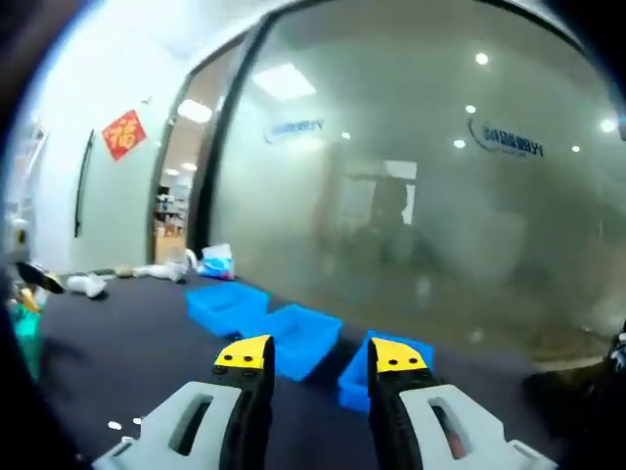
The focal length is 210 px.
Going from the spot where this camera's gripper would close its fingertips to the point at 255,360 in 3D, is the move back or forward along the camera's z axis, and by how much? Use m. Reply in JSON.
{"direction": "back", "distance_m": 0.053}

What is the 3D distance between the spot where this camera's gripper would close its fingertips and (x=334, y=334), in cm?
24.1

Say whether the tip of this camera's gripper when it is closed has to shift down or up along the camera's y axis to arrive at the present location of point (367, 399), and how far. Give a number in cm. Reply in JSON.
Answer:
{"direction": "down", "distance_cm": 14.3}

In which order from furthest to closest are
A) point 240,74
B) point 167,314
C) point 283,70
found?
1. point 240,74
2. point 283,70
3. point 167,314

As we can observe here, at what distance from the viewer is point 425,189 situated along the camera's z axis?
433 mm

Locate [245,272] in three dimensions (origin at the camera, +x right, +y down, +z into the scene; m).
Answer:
(-0.278, 0.112, 0.714)

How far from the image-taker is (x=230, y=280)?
2.127ft

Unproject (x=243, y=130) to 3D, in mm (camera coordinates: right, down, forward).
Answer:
(-325, -454, 717)

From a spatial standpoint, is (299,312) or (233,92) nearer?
(299,312)

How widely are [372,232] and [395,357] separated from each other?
1.426 ft

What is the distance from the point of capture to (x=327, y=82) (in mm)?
536

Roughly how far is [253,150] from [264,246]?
0.358 metres

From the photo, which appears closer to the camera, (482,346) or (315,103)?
(482,346)

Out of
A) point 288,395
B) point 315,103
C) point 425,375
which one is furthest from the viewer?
point 315,103

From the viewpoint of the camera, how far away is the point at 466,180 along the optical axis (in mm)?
384

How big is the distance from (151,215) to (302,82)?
1.507 m

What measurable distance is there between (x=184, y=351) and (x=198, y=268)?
44.5 centimetres

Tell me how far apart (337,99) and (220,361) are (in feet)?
2.196

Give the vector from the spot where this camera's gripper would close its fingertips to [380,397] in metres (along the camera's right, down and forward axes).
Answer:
(0.010, 0.002, -0.069)

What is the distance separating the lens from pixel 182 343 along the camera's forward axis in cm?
26.9

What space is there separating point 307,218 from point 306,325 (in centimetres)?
29.5

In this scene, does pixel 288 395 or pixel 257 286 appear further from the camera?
pixel 257 286

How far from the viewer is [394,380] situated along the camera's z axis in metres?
0.064

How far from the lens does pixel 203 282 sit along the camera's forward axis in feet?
1.887

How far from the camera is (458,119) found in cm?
37.4

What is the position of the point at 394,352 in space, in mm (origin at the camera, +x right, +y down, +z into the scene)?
(34, 53, 84)

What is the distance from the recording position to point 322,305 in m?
0.570
